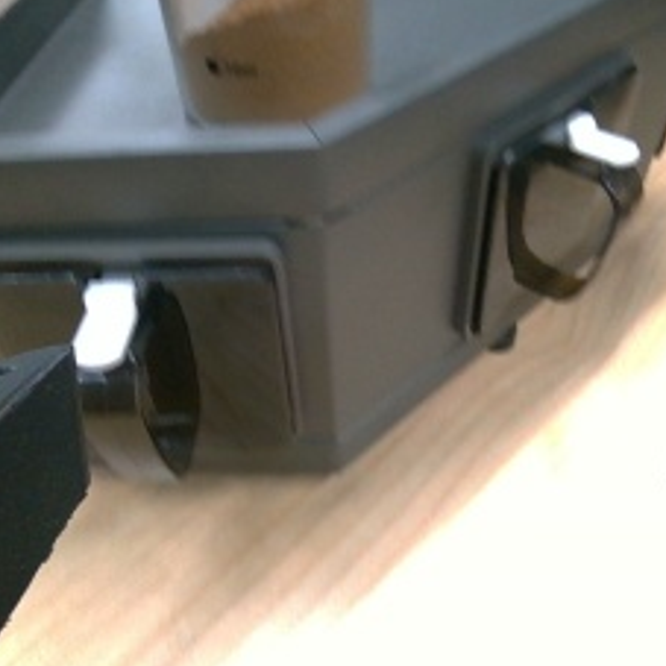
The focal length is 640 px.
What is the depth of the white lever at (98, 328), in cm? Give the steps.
True size ≈ 1.0 cm
Opposite edges: (77, 328), (133, 328)
Size in the image = 133 − 77 = 56 px
Distance from the camera = focal length × true size ÷ size in the image = 640 × 1.0 ÷ 56 = 11.4 cm
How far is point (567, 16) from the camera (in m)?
0.148
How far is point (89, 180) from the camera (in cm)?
11.7
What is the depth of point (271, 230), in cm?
12.2
